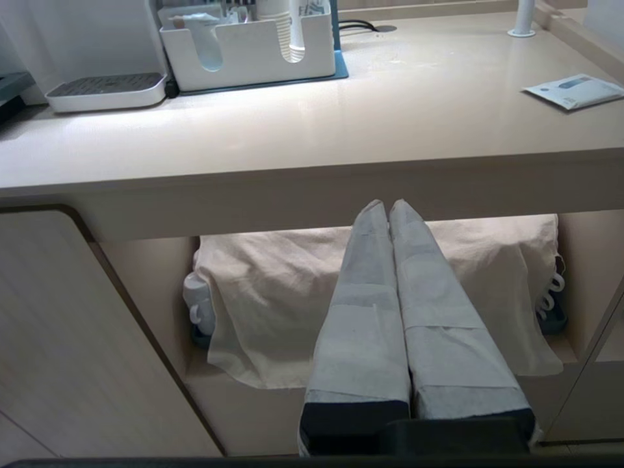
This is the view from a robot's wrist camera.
How much distance separates the camera from pixel <23, 285>? Report lengths in cm.
Answer: 68.4 centimeters
How much distance separates the camera from pixel <161, 286>? Report lengths in cm.
Answer: 81.8 centimeters
How much distance separates the camera from pixel <614, 250>? Report lengths in cm.
Answer: 65.6 centimeters
How much distance separates the camera from pixel <603, 275>? Report lengths in cm.
Answer: 69.3 centimeters
How much distance separates the camera from pixel <286, 108>? Report lengths in cm.
Answer: 67.1 centimeters
How much distance separates the camera from pixel <272, 269>? Report lengths in cm.
Answer: 86.2 centimeters
How far apart, point to point, are pixel <150, 254> and pixel <286, 108>? Report lengths in cm.
Answer: 36.0 centimeters
